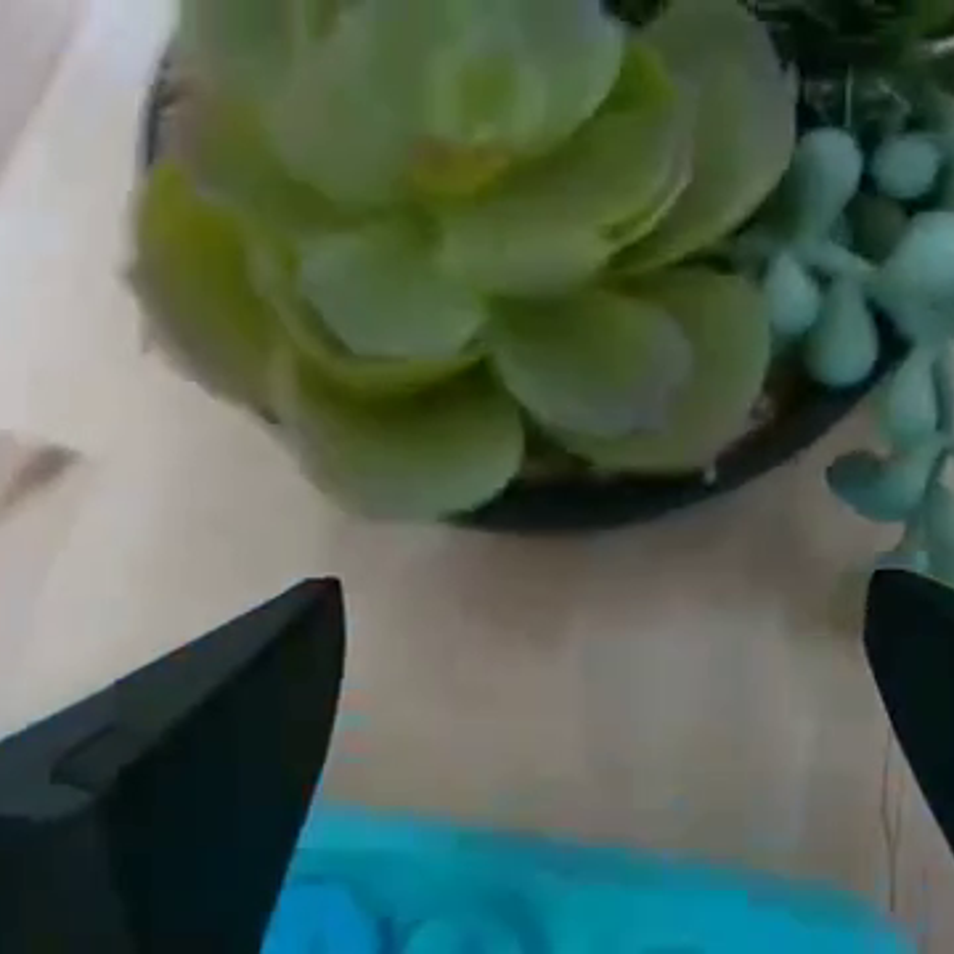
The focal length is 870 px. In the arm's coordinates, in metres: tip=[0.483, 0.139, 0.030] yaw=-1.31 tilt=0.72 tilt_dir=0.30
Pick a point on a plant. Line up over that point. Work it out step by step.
Plant: at (457, 173)
Where the gripper would land: (603, 667)
Gap right in the picture ≈ -0.017 m
Gap up in the picture ≈ 0.034 m
Picture right, in the arm's axes = (cos(yaw), sin(yaw)) = (cos(-1.31), sin(-1.31)) = (0.258, -0.966)
Picture up, in the arm's axes = (-sin(yaw), cos(yaw)) = (0.966, 0.258)
Move = gap right * picture right + gap up * picture up = -0.017 * (0.258, -0.966) + 0.034 * (0.966, 0.258) = (0.028, 0.025) m
New position = tip + move = (0.483, 0.139) + (0.028, 0.025) = (0.511, 0.164) m
Distance to move = sqrt(0.028^2 + 0.025^2) = 0.038 m
Lined up to begin with (within 0.02 m)? 0.038 >= 0.02, so no
